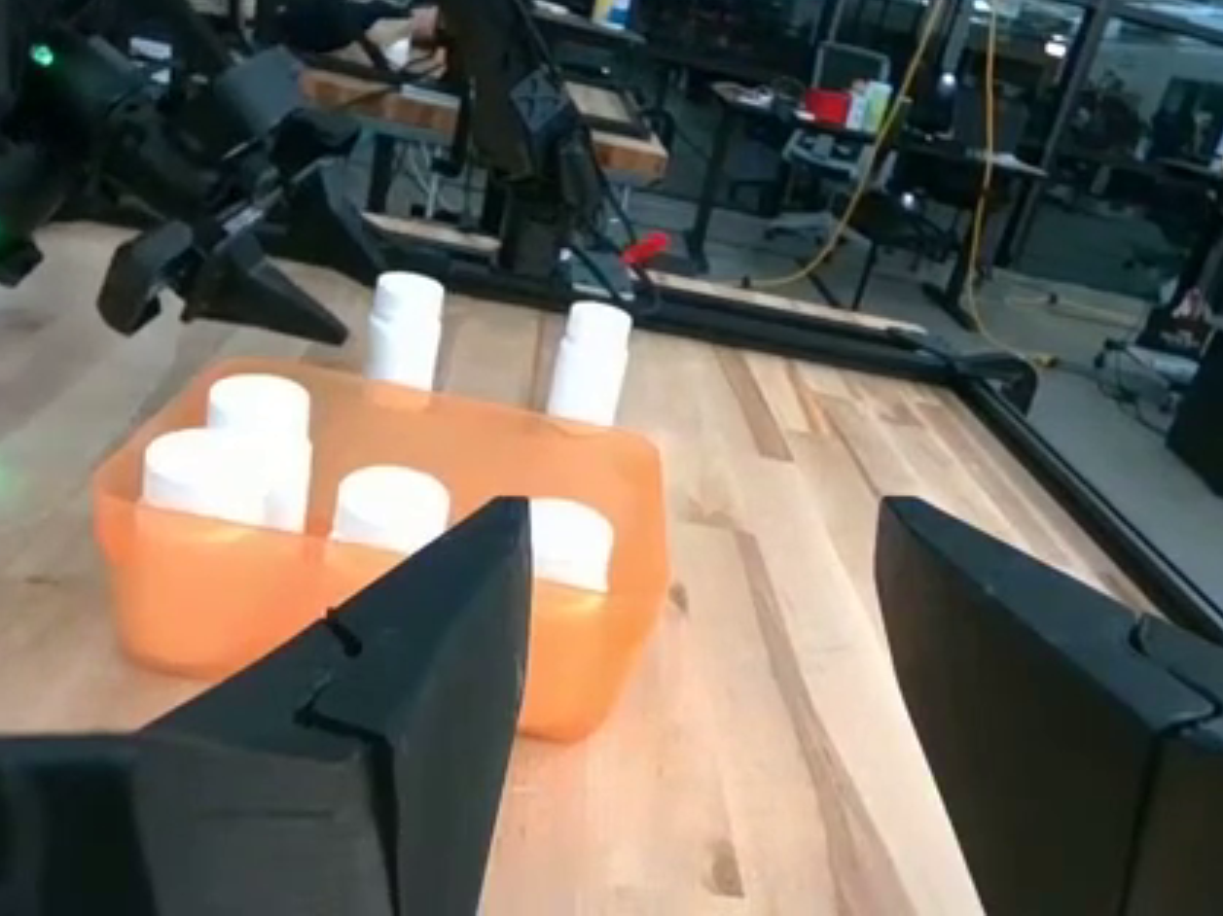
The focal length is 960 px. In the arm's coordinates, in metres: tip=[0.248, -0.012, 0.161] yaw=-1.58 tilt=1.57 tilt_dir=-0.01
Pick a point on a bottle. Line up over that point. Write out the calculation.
Bottle: pixel (593, 348)
Where the gripper would land: below the picture
Gap right in the picture ≈ -0.012 m
Gap up in the picture ≈ 0.419 m
Picture right, in the arm's axes = (cos(yaw), sin(yaw)) = (cos(-1.58), sin(-1.58)) = (-0.009, -1.000)
Picture up, in the arm's axes = (-sin(yaw), cos(yaw)) = (1.000, -0.009)
Move = gap right × picture right + gap up × picture up = -0.012 × (-0.009, -1.000) + 0.419 × (1.000, -0.009) = (0.419, 0.008) m
New position = tip + move = (0.248, -0.012) + (0.419, 0.008) = (0.667, -0.004) m
Length of the move = √(0.419² + 0.008²) = 0.419 m
Lined up already (within 0.02 m)? 0.419 ≥ 0.02, so no
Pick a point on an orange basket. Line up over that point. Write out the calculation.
Orange basket: pixel (223, 584)
Where the gripper would land: below the picture
Gap right in the picture ≈ -0.116 m
Gap up in the picture ≈ 0.159 m
Picture right, in the arm's axes = (cos(yaw), sin(yaw)) = (cos(-1.58), sin(-1.58)) = (-0.009, -1.000)
Picture up, in the arm's axes = (-sin(yaw), cos(yaw)) = (1.000, -0.009)
Move = gap right × picture right + gap up × picture up = -0.116 × (-0.009, -1.000) + 0.159 × (1.000, -0.009) = (0.160, 0.115) m
New position = tip + move = (0.248, -0.012) + (0.160, 0.115) = (0.408, 0.103) m
Length of the move = √(0.160² + 0.115²) = 0.197 m
Lined up already (within 0.02 m)? 0.197 ≥ 0.02, so no
